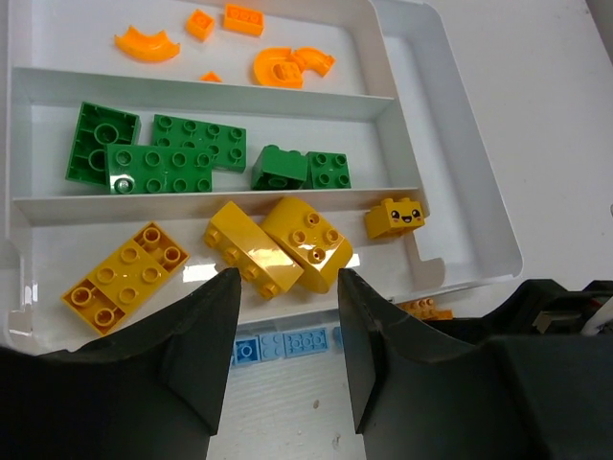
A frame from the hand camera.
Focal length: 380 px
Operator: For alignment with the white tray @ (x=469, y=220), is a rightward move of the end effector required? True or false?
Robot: True.
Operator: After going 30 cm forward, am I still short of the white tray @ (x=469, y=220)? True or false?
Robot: False.
